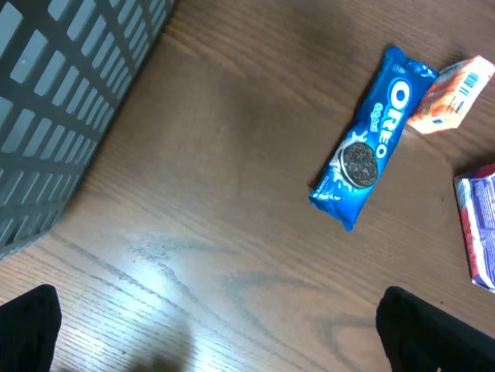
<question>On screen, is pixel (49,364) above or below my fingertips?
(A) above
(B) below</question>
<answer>B</answer>
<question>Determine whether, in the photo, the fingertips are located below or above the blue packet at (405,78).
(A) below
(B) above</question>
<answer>A</answer>
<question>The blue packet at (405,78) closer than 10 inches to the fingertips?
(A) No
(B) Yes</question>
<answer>A</answer>
